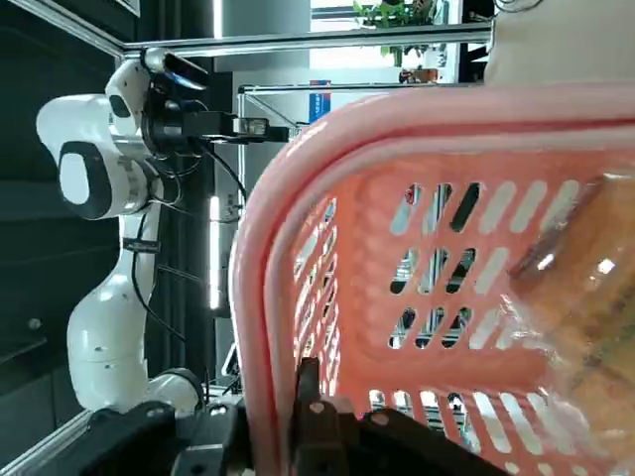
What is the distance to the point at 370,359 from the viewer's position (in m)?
0.27

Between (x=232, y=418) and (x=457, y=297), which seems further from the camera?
(x=457, y=297)

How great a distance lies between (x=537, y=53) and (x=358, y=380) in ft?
2.51

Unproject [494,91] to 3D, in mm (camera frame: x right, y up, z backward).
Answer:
(40, 34, -87)

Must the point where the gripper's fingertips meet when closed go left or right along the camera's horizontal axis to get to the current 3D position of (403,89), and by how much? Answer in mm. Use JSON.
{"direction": "right", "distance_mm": 29}

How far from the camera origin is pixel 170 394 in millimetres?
654

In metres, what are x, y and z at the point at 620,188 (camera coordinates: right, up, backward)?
(0.181, 0.031, -0.228)

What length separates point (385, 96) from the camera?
0.302 feet

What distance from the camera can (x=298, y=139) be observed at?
93 mm

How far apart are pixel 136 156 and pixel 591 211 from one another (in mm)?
483

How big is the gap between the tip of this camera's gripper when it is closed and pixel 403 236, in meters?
0.13

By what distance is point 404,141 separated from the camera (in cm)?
9.2

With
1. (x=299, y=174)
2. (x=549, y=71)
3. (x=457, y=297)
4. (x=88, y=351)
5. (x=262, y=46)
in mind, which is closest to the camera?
(x=299, y=174)

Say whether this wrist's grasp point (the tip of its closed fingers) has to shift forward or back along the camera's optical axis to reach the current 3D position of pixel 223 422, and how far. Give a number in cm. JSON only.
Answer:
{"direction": "back", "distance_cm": 5.5}

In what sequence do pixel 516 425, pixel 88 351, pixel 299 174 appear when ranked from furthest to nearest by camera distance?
pixel 88 351 > pixel 516 425 > pixel 299 174

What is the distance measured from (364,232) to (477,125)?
16.8cm

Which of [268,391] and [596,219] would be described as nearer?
[268,391]

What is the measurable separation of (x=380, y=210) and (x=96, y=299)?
1.775 ft

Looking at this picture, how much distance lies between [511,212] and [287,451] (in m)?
0.21

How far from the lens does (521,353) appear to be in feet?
0.89

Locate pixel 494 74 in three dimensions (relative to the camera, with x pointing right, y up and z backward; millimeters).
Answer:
(470, 441, -1018)

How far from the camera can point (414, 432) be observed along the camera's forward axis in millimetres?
98

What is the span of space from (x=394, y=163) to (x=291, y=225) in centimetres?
16.0

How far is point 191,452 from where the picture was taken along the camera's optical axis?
8.4 centimetres

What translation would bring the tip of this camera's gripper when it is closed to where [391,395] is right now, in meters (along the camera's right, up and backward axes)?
(0.056, -0.047, -0.095)

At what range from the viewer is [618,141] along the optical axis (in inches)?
3.41

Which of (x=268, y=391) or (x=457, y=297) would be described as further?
(x=457, y=297)
